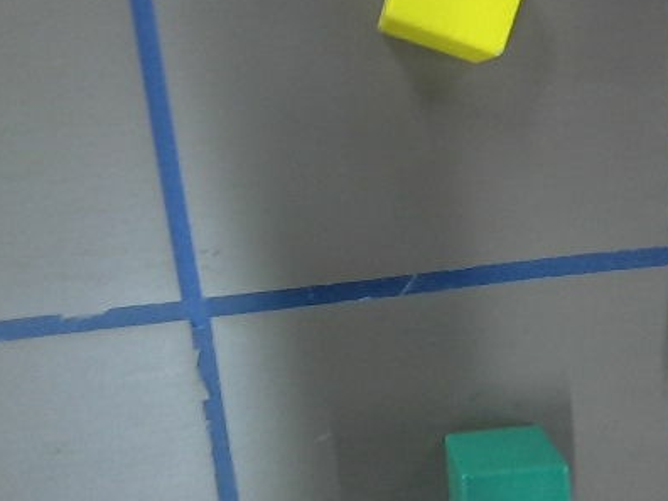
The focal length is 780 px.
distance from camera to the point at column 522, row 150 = 14 inches
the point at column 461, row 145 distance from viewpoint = 14 inches
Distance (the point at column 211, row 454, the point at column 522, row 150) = 8 inches
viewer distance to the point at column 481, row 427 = 15 inches
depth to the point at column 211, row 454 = 15 inches
